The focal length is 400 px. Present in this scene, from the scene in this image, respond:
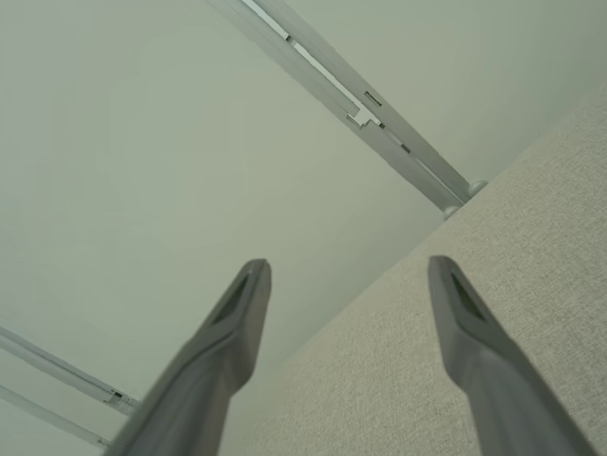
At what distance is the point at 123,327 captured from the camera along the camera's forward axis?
1.013m

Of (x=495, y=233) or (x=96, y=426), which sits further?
(x=96, y=426)

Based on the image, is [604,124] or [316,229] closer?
[604,124]

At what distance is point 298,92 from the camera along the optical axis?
70.1 cm

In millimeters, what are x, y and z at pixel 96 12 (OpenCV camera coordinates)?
(-345, -360, 693)

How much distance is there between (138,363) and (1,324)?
1.198 feet

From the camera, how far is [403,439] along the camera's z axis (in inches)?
11.12

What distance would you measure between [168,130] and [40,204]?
13.83 inches

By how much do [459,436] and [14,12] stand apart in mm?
910

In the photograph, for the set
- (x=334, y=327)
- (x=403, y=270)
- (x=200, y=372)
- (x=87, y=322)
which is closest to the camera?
(x=200, y=372)

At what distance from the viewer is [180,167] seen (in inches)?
31.46

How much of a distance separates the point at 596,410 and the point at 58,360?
48.83 inches

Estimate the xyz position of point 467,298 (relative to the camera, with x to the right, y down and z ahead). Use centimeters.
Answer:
(3.8, 1.7, 9.0)

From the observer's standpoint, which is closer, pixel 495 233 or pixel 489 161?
pixel 495 233

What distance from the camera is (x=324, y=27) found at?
655 millimetres

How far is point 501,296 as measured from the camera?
0.292m

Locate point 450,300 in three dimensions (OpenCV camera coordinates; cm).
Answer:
(3.4, 1.7, 8.9)

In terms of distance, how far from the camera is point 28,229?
916 millimetres

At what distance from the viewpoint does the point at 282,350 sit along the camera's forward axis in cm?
97.5

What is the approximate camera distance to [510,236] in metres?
0.331

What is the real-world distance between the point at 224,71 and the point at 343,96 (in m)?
0.210

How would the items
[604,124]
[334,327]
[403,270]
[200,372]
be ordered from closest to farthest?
[200,372] → [604,124] → [403,270] → [334,327]

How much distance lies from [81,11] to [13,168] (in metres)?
0.362
